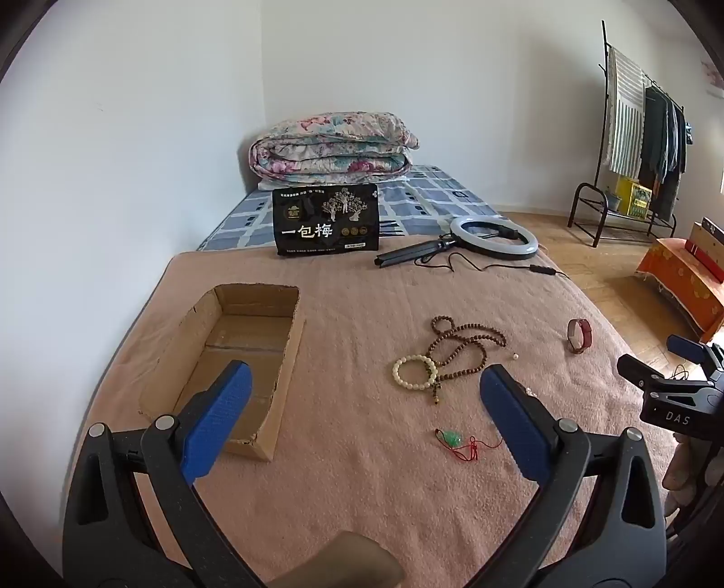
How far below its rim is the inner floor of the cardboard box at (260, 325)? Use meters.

0.055 m

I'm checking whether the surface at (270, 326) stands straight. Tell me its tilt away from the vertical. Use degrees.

89°

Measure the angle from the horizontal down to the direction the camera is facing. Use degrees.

36°

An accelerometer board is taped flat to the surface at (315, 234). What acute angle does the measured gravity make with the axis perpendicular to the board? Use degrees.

70°

